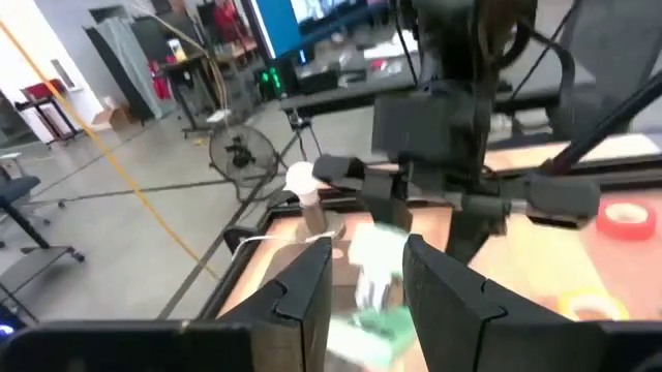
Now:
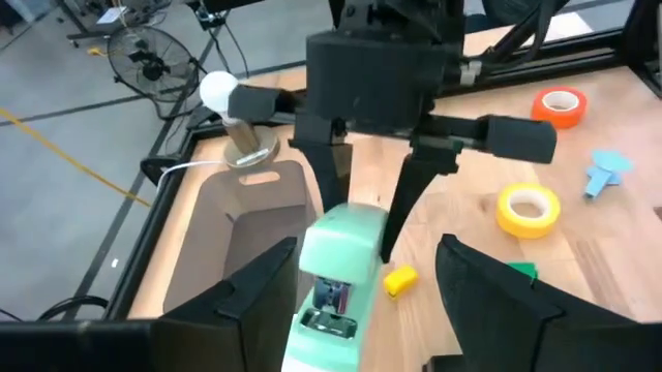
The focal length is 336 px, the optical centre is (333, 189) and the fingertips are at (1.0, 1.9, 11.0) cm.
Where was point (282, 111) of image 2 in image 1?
[354, 176]
